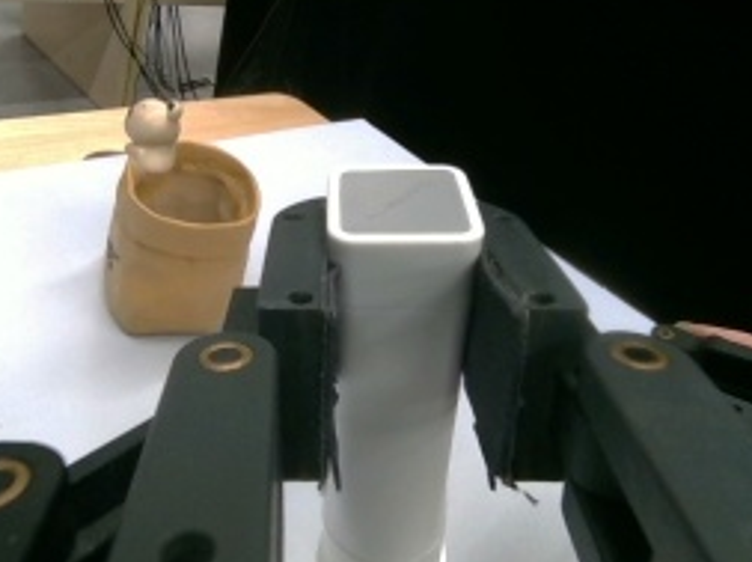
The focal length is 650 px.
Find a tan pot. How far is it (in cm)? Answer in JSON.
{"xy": [150, 257], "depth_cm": 29.2}
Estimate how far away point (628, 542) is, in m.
0.07
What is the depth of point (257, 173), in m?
0.49
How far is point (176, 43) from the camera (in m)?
1.79
